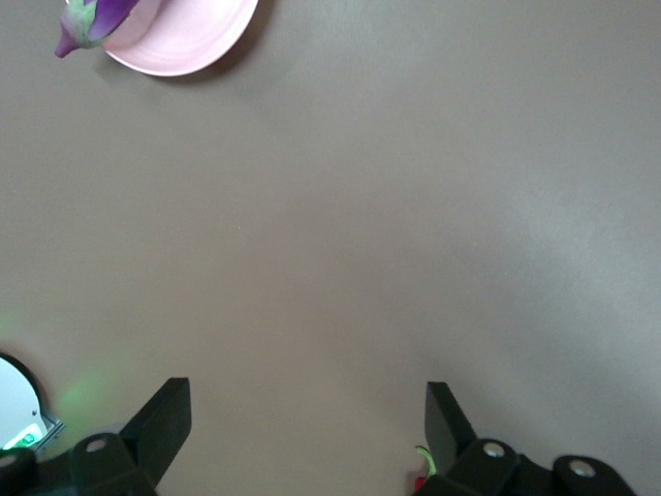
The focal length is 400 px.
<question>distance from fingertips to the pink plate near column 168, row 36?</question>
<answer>The fingertips are 36 centimetres from the pink plate near column 168, row 36.</answer>
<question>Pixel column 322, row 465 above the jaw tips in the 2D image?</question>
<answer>No.</answer>
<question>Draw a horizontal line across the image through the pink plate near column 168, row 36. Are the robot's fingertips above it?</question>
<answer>No.</answer>
